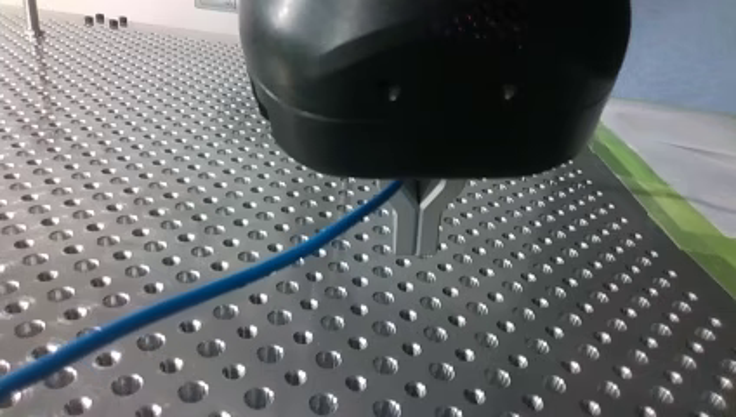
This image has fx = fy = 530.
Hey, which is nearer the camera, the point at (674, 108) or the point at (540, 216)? point at (540, 216)
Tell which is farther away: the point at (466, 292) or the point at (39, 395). point at (466, 292)
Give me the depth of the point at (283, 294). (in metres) 0.211
